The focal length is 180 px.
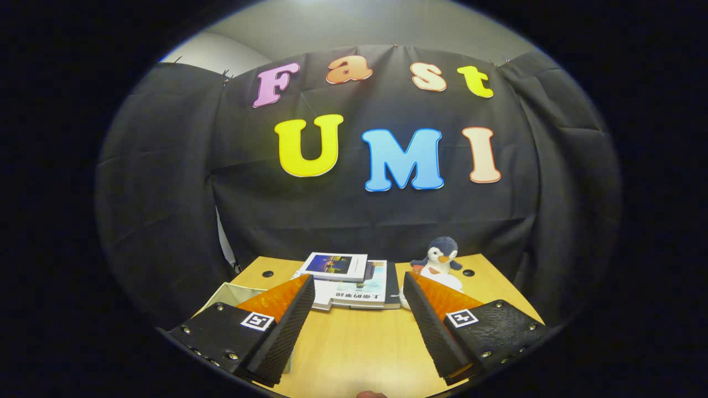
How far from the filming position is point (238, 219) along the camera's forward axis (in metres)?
0.881

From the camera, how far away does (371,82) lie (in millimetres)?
682

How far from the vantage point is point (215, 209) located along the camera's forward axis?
0.857 metres

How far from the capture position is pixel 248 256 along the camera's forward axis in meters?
0.932

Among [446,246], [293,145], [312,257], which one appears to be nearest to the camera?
[446,246]

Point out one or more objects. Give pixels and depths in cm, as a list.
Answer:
- pale box (230, 294): 36.6 cm
- plush penguin (440, 255): 52.8 cm
- wooden table (359, 342): 35.8 cm

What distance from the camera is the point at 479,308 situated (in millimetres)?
65

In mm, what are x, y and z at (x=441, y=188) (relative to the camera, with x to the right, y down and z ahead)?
(373, -93, 758)

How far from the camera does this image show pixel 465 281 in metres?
0.555

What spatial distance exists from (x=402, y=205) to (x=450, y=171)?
0.285m

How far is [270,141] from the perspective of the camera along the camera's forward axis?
2.574ft

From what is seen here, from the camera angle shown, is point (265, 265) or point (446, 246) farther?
point (265, 265)

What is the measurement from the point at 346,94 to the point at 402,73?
32.1 cm

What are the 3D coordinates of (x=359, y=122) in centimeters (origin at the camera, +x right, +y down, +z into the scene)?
(0.1, -43.4, 74.1)

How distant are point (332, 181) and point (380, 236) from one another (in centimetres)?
37.3

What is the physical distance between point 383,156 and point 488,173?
1.700ft

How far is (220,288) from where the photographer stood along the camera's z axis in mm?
342

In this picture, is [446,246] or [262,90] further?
[262,90]
